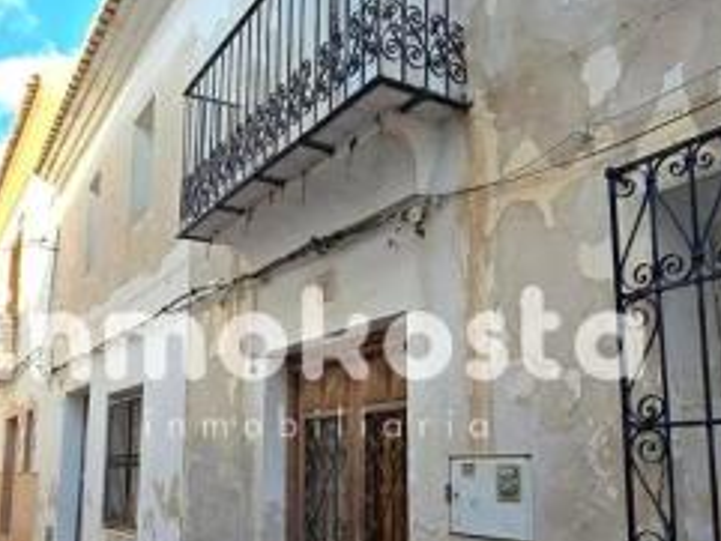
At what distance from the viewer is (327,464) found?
15.8 ft

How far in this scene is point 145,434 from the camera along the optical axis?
710 cm

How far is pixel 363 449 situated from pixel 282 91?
2000 mm

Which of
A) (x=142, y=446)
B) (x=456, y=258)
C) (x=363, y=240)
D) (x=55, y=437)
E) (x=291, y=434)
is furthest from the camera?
(x=55, y=437)

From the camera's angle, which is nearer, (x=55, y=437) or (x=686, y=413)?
(x=686, y=413)

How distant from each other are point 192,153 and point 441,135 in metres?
2.76

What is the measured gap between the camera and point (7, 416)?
1509 cm

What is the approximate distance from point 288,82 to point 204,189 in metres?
1.19

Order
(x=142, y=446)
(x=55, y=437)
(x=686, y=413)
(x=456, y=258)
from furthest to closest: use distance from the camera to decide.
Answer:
1. (x=55, y=437)
2. (x=142, y=446)
3. (x=456, y=258)
4. (x=686, y=413)

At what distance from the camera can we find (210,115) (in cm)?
593

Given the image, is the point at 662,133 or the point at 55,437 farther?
the point at 55,437

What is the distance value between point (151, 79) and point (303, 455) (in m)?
4.64

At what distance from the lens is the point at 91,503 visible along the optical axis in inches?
339

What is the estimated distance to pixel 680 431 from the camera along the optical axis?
2745mm

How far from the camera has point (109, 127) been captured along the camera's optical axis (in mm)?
9659

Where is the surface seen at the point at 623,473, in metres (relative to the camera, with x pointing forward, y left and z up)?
(2.73, -0.87, -0.68)

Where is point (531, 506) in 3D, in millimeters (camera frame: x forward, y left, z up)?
(3036, -630, -888)

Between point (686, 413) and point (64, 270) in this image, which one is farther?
point (64, 270)

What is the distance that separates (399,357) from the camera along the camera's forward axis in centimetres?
427

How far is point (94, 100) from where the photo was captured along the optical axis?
993 centimetres

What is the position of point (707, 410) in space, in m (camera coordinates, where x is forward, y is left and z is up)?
(2.45, -1.01, -0.42)

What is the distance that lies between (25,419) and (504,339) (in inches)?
477

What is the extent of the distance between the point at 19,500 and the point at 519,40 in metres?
12.4
